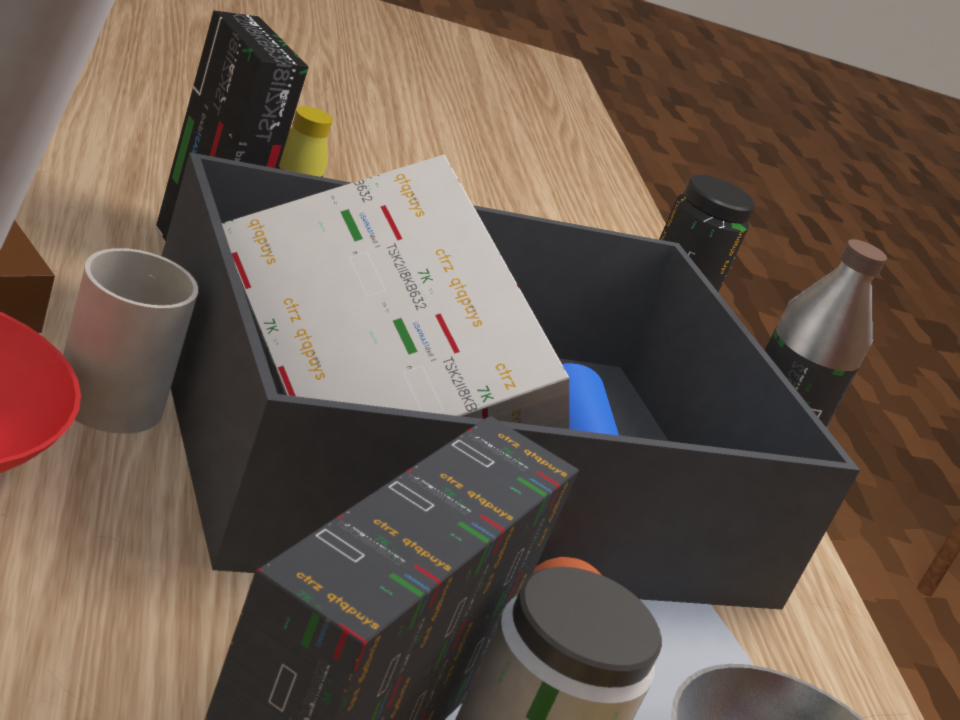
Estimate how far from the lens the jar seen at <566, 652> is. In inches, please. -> 28.8
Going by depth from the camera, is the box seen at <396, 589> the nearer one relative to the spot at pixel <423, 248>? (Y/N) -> Y.
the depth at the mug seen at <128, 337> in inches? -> 36.2
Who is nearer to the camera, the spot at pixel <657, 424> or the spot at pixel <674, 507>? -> spot at pixel <674, 507>
